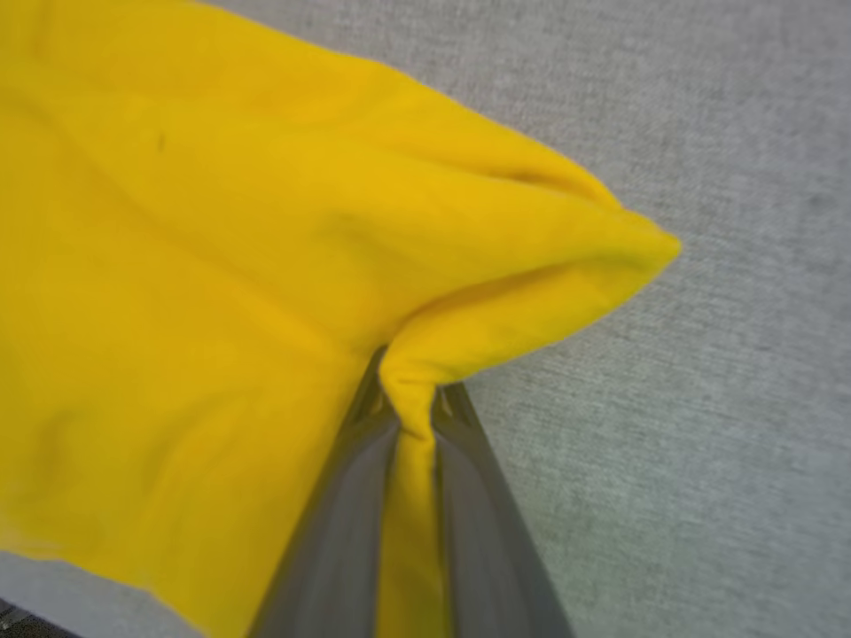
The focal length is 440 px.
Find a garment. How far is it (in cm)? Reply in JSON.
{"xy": [163, 205], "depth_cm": 10.7}
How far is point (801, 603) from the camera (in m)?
0.092
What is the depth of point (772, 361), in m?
0.090
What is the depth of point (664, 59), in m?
0.094
